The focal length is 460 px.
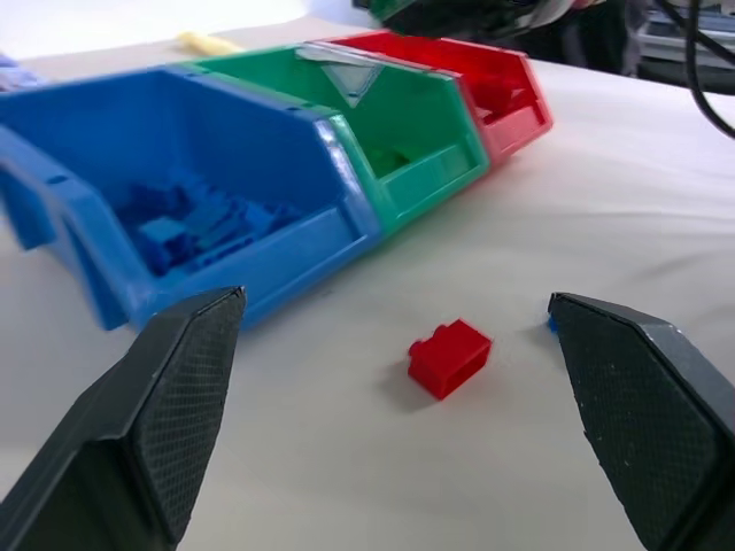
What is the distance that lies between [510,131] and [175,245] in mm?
261

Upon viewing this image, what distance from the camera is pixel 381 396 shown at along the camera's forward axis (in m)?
0.191

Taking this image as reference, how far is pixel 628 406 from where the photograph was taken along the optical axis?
73 millimetres

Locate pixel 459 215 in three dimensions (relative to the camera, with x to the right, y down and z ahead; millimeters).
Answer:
(65, -43, 316)

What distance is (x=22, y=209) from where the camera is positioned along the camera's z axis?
0.236 m

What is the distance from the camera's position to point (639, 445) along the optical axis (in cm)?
7.1

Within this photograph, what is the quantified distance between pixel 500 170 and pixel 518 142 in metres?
0.033

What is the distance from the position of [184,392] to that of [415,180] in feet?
0.725

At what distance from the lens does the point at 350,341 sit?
0.707 feet

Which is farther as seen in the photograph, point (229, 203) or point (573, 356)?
point (229, 203)

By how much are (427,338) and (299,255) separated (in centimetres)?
7.3

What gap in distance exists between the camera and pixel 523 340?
22.1 centimetres

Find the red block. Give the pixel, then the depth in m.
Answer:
(449, 358), 0.194 m

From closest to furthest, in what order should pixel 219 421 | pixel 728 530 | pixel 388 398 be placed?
pixel 728 530, pixel 219 421, pixel 388 398

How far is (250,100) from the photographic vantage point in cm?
25.1

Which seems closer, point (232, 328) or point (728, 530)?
point (728, 530)

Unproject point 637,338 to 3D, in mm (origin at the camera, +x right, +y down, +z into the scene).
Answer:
(44, 10, 72)

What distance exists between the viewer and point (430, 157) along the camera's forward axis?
0.929ft
